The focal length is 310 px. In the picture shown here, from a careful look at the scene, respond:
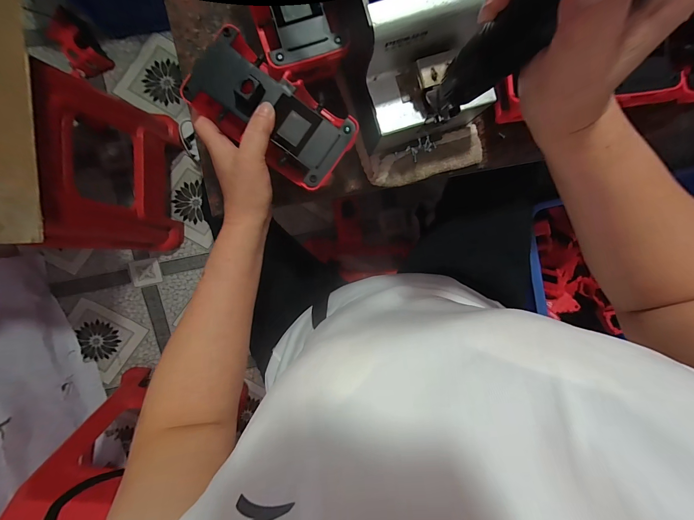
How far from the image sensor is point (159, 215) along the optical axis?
2.882 ft

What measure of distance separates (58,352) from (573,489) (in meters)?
1.340

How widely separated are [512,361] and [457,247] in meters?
0.340

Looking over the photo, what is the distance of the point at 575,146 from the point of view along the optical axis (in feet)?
0.620

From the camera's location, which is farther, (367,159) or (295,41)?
(367,159)

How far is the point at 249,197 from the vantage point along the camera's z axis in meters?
0.285

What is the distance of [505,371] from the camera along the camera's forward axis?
0.510ft

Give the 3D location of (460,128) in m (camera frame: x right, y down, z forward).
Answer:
(0.135, -0.156, 0.369)

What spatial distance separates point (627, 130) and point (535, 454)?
0.654 ft

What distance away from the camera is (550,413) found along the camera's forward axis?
14.0 centimetres

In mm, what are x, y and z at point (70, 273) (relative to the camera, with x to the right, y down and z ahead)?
(-884, 42, 992)

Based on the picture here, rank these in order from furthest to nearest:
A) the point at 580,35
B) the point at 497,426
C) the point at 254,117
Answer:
the point at 254,117 → the point at 497,426 → the point at 580,35

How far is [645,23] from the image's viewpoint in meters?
0.129

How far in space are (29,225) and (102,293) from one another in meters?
0.633

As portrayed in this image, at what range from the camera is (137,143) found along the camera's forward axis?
2.533 ft

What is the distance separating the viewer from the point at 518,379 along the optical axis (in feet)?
0.499

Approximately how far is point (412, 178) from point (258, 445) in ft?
1.040

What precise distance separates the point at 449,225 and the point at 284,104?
306 mm

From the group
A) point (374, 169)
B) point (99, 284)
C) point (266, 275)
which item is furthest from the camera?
point (99, 284)

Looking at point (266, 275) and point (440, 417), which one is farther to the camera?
point (266, 275)

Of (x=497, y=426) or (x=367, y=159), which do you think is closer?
(x=497, y=426)

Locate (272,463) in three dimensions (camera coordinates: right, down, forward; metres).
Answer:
(-0.035, 0.095, 0.145)

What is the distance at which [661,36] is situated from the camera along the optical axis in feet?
0.438
